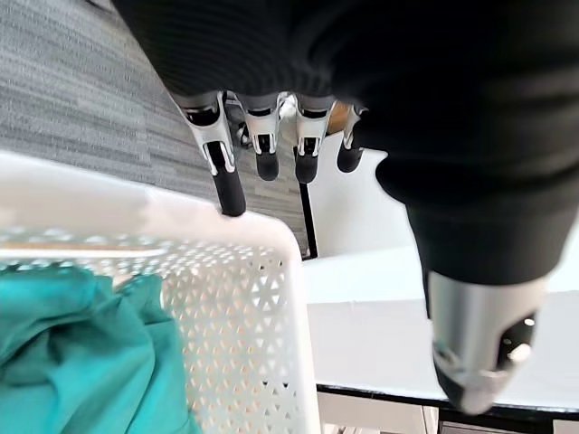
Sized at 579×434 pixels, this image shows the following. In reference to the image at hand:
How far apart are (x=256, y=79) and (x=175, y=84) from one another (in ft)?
0.089

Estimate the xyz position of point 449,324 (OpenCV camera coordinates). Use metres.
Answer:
(0.037, 0.022, 0.068)

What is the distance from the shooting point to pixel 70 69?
658 millimetres

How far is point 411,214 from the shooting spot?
6.6cm

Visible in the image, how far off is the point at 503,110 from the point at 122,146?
883 millimetres

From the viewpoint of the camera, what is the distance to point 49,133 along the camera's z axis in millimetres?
622

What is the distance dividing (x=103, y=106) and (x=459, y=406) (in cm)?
90.6

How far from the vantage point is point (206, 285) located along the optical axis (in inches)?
8.85

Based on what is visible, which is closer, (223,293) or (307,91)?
(307,91)

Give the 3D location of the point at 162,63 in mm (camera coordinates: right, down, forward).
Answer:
(-36, -46, 77)

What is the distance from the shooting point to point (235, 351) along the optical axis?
0.210 m

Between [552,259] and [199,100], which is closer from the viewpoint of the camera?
[552,259]

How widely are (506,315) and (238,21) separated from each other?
0.270ft

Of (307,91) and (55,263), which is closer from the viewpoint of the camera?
(307,91)

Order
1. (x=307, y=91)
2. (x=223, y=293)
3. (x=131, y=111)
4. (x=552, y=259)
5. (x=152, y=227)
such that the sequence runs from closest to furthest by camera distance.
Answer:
(x=552, y=259)
(x=307, y=91)
(x=152, y=227)
(x=223, y=293)
(x=131, y=111)

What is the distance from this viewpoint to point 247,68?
0.239ft

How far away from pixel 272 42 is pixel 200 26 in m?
0.016

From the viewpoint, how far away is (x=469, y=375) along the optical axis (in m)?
0.068

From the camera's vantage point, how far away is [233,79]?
0.079 metres

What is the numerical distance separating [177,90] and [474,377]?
11.3 centimetres

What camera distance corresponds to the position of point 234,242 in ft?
0.531

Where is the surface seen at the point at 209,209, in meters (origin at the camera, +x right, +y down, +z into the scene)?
(-0.043, -0.012, 0.143)

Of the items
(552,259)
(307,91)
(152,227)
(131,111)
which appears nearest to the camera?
(552,259)
